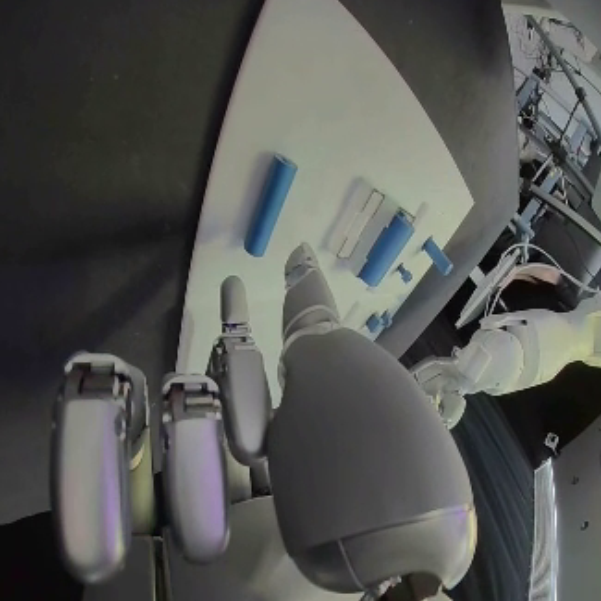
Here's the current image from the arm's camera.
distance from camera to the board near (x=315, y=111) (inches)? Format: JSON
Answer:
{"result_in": 5.2}
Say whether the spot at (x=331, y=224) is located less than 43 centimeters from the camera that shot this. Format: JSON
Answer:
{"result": true}
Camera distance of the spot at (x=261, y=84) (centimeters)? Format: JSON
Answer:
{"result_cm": 10.6}
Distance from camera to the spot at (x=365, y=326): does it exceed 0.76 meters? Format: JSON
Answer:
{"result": false}
